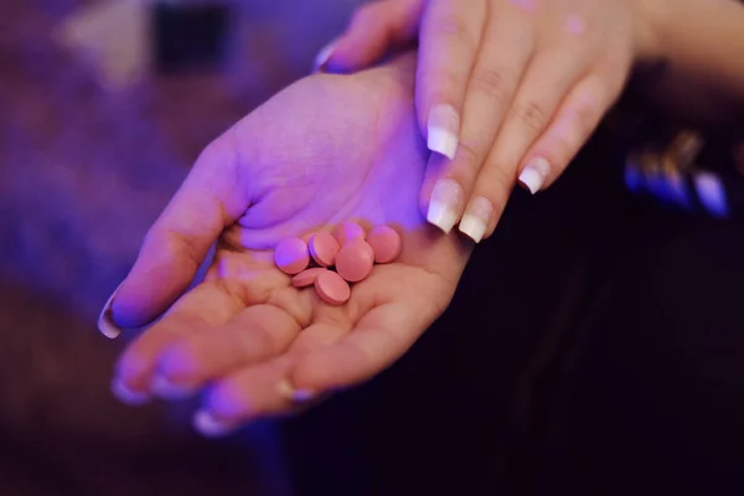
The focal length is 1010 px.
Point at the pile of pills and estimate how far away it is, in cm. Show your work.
Pixel: (336, 257)
Edges: (280, 269), (402, 243)
Span in the image = sqrt((402 - 280)**2 + (269 - 243)**2) = 125 px
Actual span ~ 3.7 cm
Depth = focal length * actual span / span in the image = 1010 * 3.7 / 125 = 29.9 cm
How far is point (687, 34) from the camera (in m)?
0.380
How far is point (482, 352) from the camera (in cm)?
36.2
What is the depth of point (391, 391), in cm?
36.9
